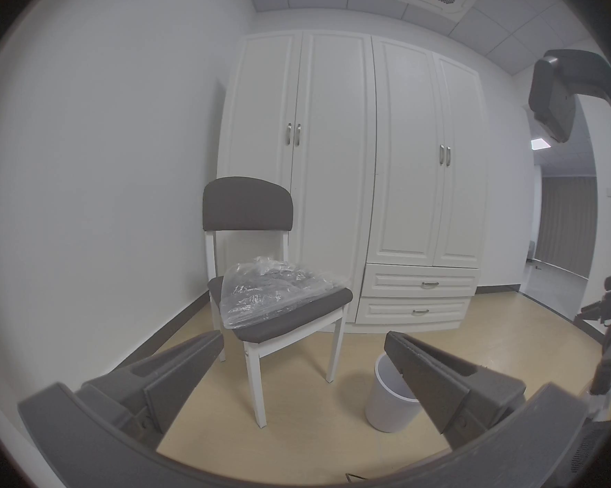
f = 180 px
Estimate how far from the lens pixel (278, 103) is. (in centimeters) Reply in plain English.
=> Approximately 74.9 centimeters.
Work out how far pixel (287, 145) is from the camera's viewpoint. (in centimeters) Reply in plain English.
=> Pixel (287, 145) sits about 79.0 centimeters away.
What's the distance to pixel (298, 203) from the camera position (centimeters)? Reply in plain English.
=> 84.1 centimeters from the camera.
Which is nearer to the camera, would you say: pixel (438, 281) or pixel (393, 113)? Reply in plain English.
=> That would be pixel (393, 113).
Can you tell if pixel (290, 140) is more than 100 centimeters away from the camera? (Y/N)
=> N
What distance separates pixel (318, 363) from the camera (centimeters)? Reply in plain English.
=> 74.0 centimeters, roughly.
